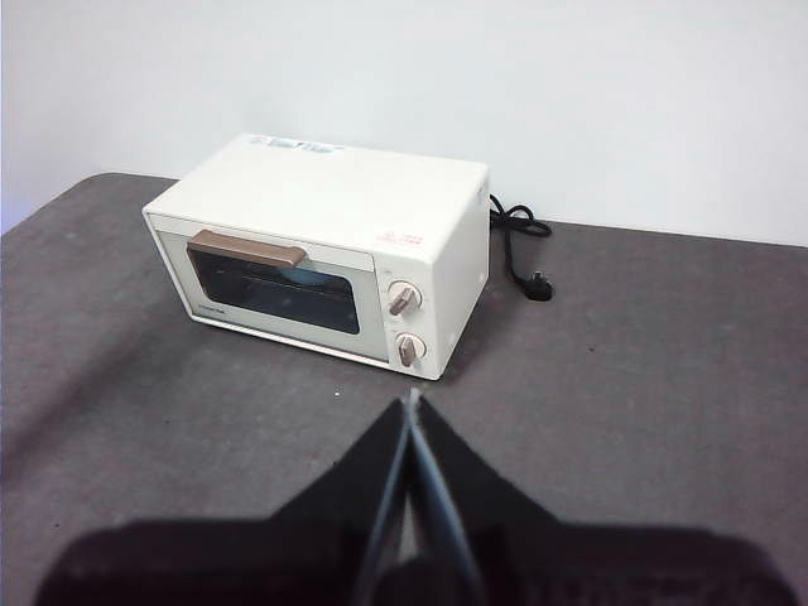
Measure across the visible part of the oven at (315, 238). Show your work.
Actual span: about 26.6 cm
Edge pixels: (302, 348), (328, 144)
Span in the image = sqrt((328 - 302)^2 + (348 - 144)^2) = 206 px
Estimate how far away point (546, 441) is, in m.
0.62
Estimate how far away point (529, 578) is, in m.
0.05
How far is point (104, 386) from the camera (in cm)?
72.1
